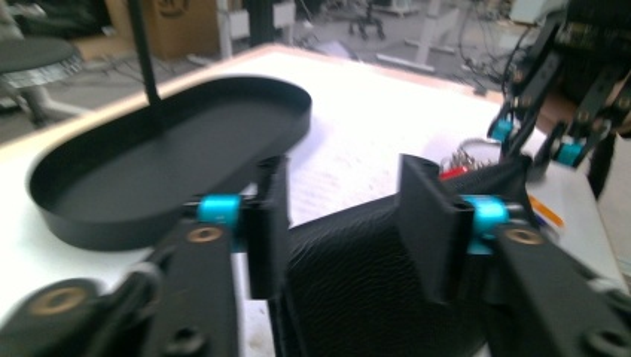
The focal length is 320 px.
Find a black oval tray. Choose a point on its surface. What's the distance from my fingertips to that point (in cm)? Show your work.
Where the fingertips would meet: at (343, 199), depth ≈ 11.4 cm
Black oval tray: at (112, 183), depth ≈ 28.6 cm
Forward = object depth - fingertip depth = 28.6 - 11.4 = 17.2 cm
Right of the fingertips ≈ -19.0 cm
Down from the fingertips ≈ -0.2 cm
Straight-line distance = √(forward² + right² + down²) = √(17.2² + (-19.0)² + (-0.2)²) = 25.6 cm
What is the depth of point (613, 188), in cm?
143.8
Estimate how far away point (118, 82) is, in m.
2.011
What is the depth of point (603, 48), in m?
0.207
